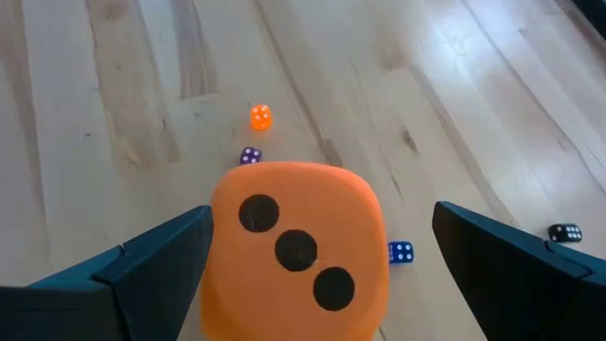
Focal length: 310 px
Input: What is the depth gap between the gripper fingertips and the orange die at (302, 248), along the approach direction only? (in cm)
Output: about 1.3cm
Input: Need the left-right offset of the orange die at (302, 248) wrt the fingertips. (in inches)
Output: left by 0.4in
